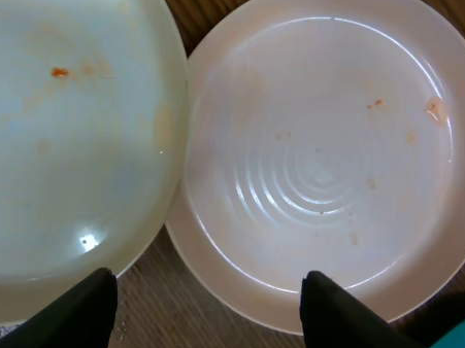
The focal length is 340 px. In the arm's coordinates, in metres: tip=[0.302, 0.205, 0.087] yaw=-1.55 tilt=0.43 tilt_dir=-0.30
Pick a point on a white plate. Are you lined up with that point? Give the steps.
White plate: pixel (332, 158)
Where the gripper would land: (184, 222)
Gap right in the image ≈ 0.088 m
Gap up in the image ≈ 0.036 m
Image right, in the arm's axes = (cos(yaw), sin(yaw)) = (cos(-1.55), sin(-1.55)) = (0.021, -1.000)
Image up, in the arm's axes = (-sin(yaw), cos(yaw)) = (1.000, 0.021)
Move = gap right × image right + gap up × image up = 0.088 × (0.021, -1.000) + 0.036 × (1.000, 0.021) = (0.038, -0.087) m
New position = tip + move = (0.302, 0.205) + (0.038, -0.087) = (0.340, 0.118) m
Length of the move = √(0.038² + (-0.087)²) = 0.095 m
Lined up (within 0.02 m)? 0.095 ≥ 0.02, so no
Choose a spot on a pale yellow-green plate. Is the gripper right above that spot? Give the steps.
Pale yellow-green plate: pixel (12, 127)
Where the gripper would land: (184, 222)
Gap right in the image ≈ -0.089 m
Gap up in the image ≈ 0.050 m
Image right, in the arm's axes = (cos(yaw), sin(yaw)) = (cos(-1.55), sin(-1.55)) = (0.021, -1.000)
Image up, in the arm's axes = (-sin(yaw), cos(yaw)) = (1.000, 0.021)
Move = gap right × image right + gap up × image up = -0.089 × (0.021, -1.000) + 0.050 × (1.000, 0.021) = (0.048, 0.090) m
New position = tip + move = (0.302, 0.205) + (0.048, 0.090) = (0.350, 0.295) m
Length of the move = √(0.048² + 0.090²) = 0.102 m
Lined up (within 0.02 m)? 0.102 ≥ 0.02, so no
